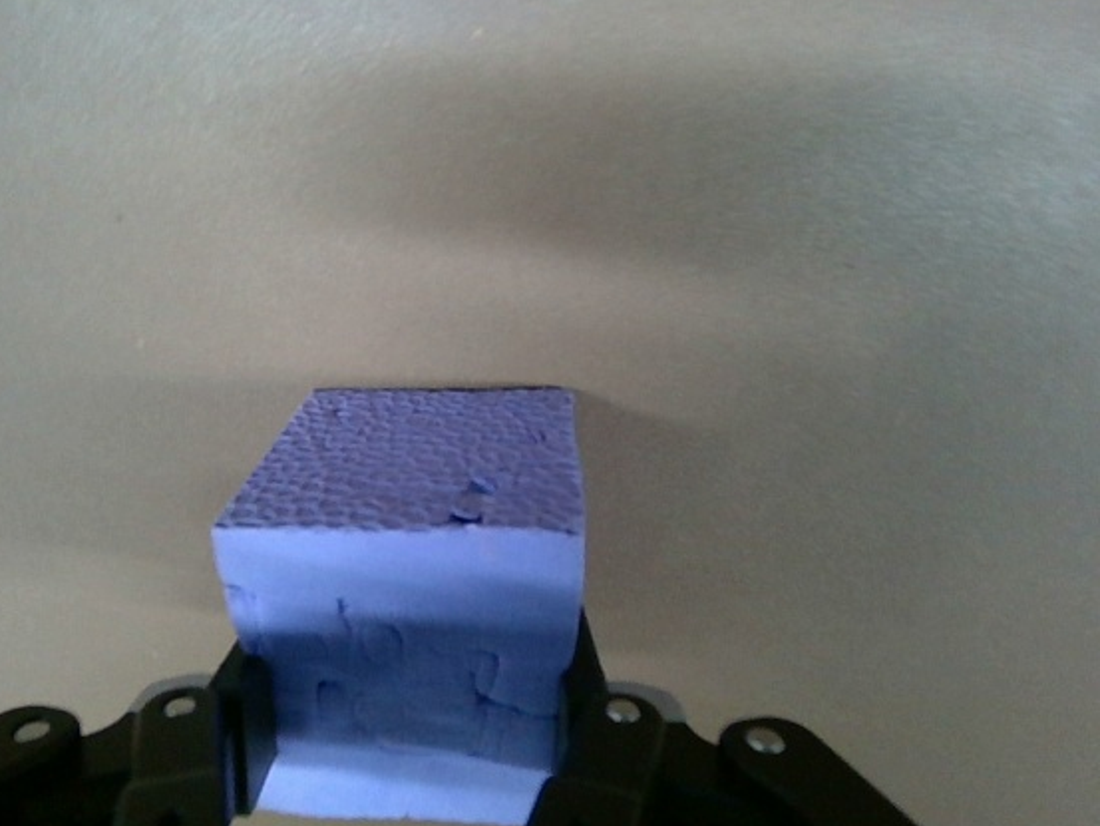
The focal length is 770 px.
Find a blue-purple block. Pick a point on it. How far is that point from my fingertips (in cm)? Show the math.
Where the fingertips would meet: pixel (421, 664), depth ≈ 16.4 cm
Blue-purple block: pixel (398, 548), depth ≈ 12.2 cm
Forward = object depth - fingertip depth = 12.2 - 16.4 = -4.2 cm
Right of the fingertips ≈ -0.1 cm
Down from the fingertips ≈ -3.5 cm
Total distance = √(forward² + right² + down²) = √((-4.2)² + (-0.1)² + (-3.5)²) = 5.5 cm
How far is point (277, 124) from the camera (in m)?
0.159
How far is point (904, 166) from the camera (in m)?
0.157
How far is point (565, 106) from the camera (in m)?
0.155
